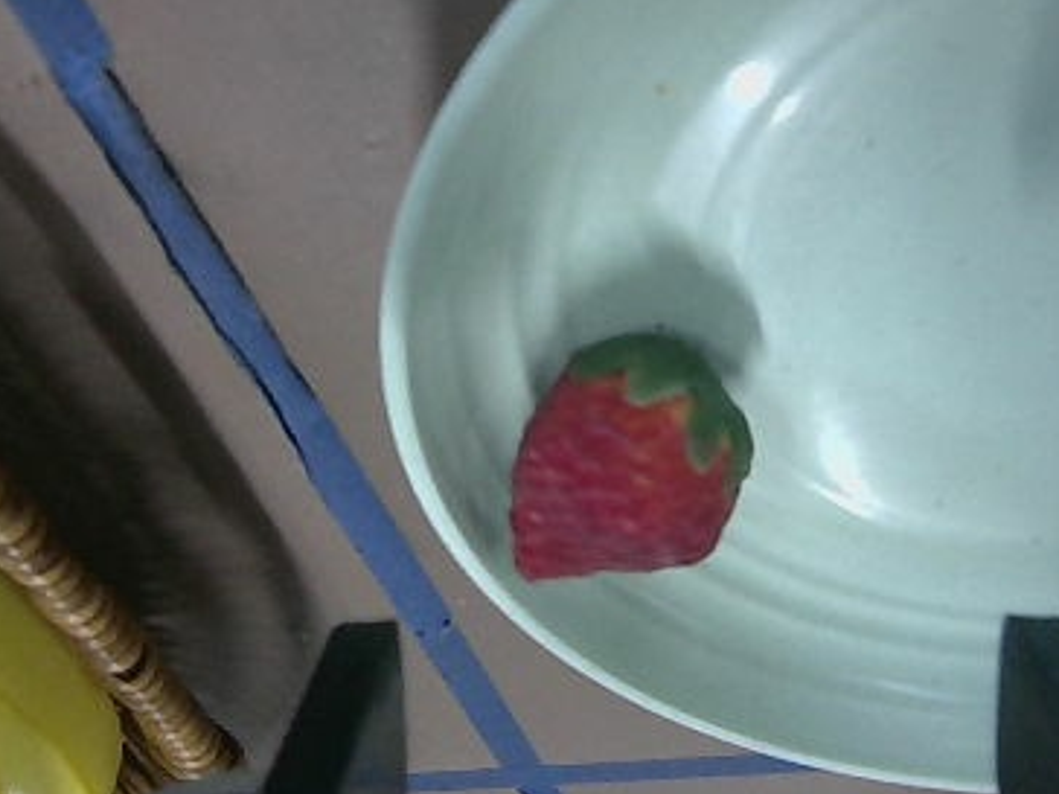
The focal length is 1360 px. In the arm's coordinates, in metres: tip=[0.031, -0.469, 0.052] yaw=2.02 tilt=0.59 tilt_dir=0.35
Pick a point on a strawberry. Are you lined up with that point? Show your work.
Strawberry: pixel (629, 469)
Where the gripper would land: (709, 435)
Error right in the picture ~ -0.010 m
Error up in the picture ~ -0.003 m
Picture right, in the arm's axes = (cos(yaw), sin(yaw)) = (cos(2.02), sin(2.02)) = (-0.434, 0.901)
Picture up, in the arm's axes = (-sin(yaw), cos(yaw)) = (-0.901, -0.434)
Move = error right * picture right + error up * picture up = -0.010 * (-0.434, 0.901) + (-0.003) * (-0.901, -0.434) = (0.007, -0.008) m
Goal = tip + move = (0.031, -0.469) + (0.007, -0.008) = (0.038, -0.477) m
Distance to move = sqrt(0.007**2 + (-0.008)**2) = 0.011 m
Lined up (within 0.02 m)? 0.011 < 0.02, so yes
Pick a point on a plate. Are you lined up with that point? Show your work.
Plate: pixel (1031, 79)
Where the gripper would land: (709, 435)
Error right in the picture ~ 0.034 m
Error up in the picture ~ 0.052 m
Picture right, in the arm's axes = (cos(yaw), sin(yaw)) = (cos(2.02), sin(2.02)) = (-0.434, 0.901)
Picture up, in the arm's axes = (-sin(yaw), cos(yaw)) = (-0.901, -0.434)
Move = error right * picture right + error up * picture up = 0.034 * (-0.434, 0.901) + 0.052 * (-0.901, -0.434) = (-0.062, 0.008) m
Goal = tip + move = (0.031, -0.469) + (-0.062, 0.008) = (-0.031, -0.461) m
Distance to move = sqrt((-0.062)**2 + 0.008**2) = 0.063 m
Lined up (within 0.02 m)? 0.063 >= 0.02, so no
